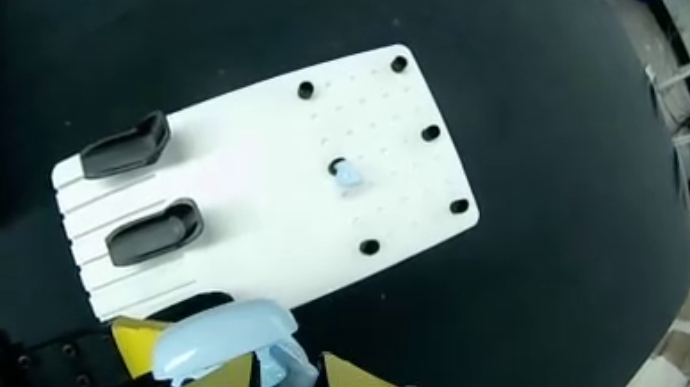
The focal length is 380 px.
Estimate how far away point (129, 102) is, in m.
0.261
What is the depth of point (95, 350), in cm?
11.1
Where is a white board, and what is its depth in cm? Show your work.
Pixel: (250, 154)
Edges: (224, 94), (302, 303)
Apparent span = sqrt((302 - 224)**2 + (303 - 94)**2) = 223 px
True span ~ 15.9 cm
Depth = focal length * true span / apparent span = 380 * 15.9 / 223 = 27.1 cm
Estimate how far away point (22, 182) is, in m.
0.246
